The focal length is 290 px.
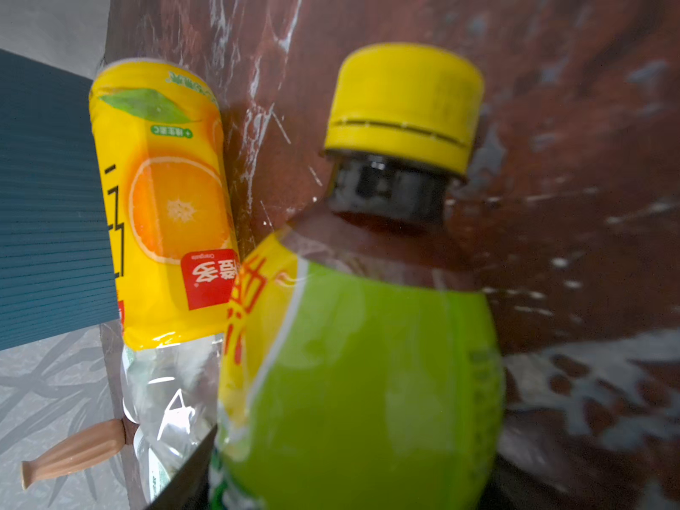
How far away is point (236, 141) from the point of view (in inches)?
6.53

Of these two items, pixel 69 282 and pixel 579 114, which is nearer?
pixel 579 114

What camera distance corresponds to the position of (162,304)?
0.121 meters

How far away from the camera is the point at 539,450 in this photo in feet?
0.254

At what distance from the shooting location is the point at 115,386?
1.692 ft

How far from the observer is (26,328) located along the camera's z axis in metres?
0.186

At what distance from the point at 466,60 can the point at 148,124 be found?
133 mm

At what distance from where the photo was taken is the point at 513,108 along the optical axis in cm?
7.6

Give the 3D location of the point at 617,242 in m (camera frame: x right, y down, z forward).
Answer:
(0.060, -0.003, 0.065)

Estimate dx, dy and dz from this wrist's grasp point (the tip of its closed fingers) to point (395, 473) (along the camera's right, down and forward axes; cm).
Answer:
(1.5, -1.4, -4.2)

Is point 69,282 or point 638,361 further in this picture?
point 69,282

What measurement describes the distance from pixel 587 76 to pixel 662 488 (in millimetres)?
84

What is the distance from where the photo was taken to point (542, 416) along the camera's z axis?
76mm

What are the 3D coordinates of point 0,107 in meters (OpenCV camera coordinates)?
(-0.193, -0.079, 0.155)

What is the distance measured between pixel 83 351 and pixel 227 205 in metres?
0.757

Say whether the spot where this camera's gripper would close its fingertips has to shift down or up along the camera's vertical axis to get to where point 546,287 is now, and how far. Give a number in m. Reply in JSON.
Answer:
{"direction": "up", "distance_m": 0.044}

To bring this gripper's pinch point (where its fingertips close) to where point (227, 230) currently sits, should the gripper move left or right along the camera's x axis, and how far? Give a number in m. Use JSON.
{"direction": "left", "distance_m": 0.053}

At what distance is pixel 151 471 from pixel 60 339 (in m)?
0.651

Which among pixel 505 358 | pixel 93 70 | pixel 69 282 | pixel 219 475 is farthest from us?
pixel 93 70

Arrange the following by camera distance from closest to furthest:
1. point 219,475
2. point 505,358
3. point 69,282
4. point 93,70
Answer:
point 219,475, point 505,358, point 69,282, point 93,70

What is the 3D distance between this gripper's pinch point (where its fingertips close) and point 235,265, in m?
0.083

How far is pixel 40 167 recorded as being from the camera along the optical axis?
164 mm

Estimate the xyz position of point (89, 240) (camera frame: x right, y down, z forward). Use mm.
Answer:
(-169, -9, 186)

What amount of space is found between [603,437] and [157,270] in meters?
0.155

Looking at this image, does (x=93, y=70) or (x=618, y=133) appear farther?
(x=93, y=70)

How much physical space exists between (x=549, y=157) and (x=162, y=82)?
15.8cm

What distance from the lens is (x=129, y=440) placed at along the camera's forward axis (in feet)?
1.550
